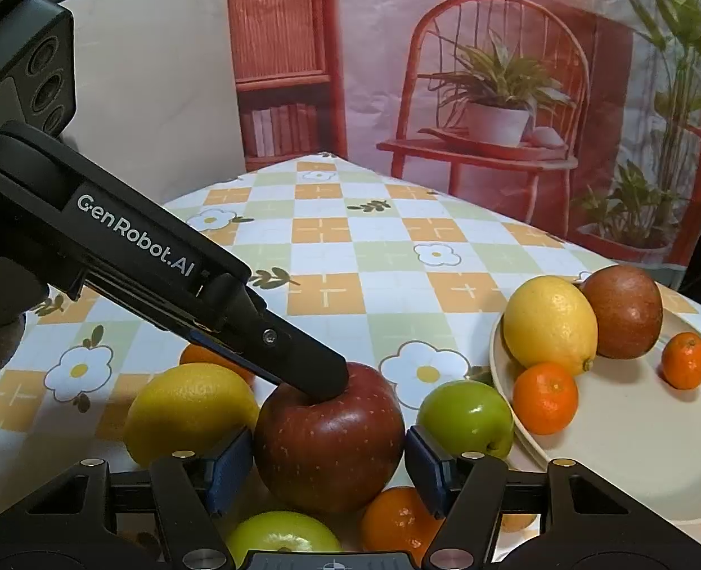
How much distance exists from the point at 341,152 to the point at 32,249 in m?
0.78

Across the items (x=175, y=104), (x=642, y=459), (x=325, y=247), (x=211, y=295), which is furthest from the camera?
(x=175, y=104)

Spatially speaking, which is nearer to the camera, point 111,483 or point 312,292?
point 111,483

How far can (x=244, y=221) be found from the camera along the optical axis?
0.43 m

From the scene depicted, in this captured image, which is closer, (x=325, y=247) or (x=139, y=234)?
(x=139, y=234)

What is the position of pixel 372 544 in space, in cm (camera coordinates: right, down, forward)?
(0.9, 8.8, 12.4)

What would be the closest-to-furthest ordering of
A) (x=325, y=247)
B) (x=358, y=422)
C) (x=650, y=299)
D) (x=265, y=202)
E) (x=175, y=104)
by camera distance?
(x=358, y=422), (x=650, y=299), (x=325, y=247), (x=265, y=202), (x=175, y=104)

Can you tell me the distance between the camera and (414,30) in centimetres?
70.0

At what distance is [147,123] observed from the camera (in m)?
1.05

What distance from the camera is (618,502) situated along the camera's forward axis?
61mm

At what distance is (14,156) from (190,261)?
5.4 centimetres

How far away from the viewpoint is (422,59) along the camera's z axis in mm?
734

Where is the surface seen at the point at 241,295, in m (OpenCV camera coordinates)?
(-0.031, 0.003, 0.116)

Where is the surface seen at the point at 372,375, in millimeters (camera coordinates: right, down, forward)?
(8, 32, 148)

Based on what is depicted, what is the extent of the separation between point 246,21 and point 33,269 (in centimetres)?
76.4

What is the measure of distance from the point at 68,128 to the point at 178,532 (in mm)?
1367

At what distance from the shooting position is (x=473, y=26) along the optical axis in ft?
2.27

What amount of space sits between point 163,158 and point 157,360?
1.05 m

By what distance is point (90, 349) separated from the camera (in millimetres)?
258

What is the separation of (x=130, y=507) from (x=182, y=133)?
119.8cm

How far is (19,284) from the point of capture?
106 millimetres

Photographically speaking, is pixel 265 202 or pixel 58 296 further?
pixel 265 202

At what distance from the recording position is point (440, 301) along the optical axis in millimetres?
306
